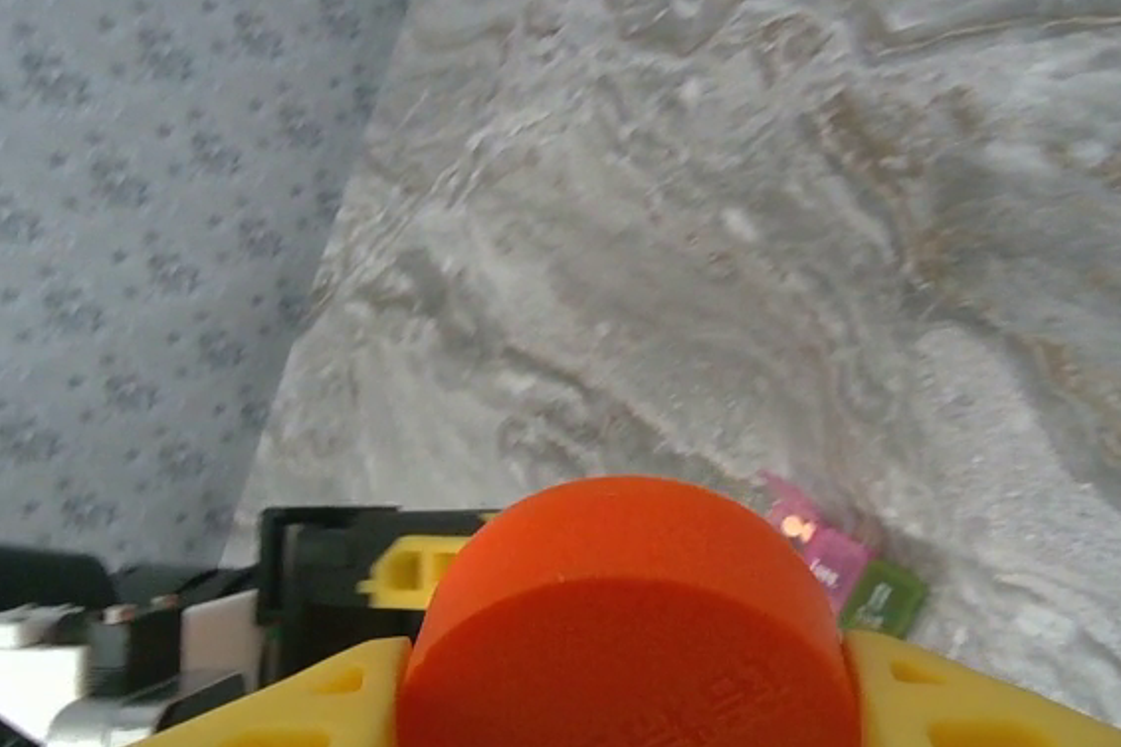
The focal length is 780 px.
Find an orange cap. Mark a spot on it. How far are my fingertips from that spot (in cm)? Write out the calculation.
Where the fingertips would meet: pixel (625, 684), depth ≈ 9.3 cm
Orange cap: pixel (624, 688), depth ≈ 7.8 cm
Ahead = object depth - fingertip depth = 7.8 - 9.3 = -1.5 cm
Right of the fingertips ≈ 0.0 cm
Down from the fingertips ≈ -0.5 cm
Straight-line distance = √(ahead² + right² + down²) = √((-1.5)² + 0.0² + (-0.5)²) = 1.6 cm
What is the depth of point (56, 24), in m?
0.597
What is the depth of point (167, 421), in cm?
73.7
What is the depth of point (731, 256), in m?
0.478
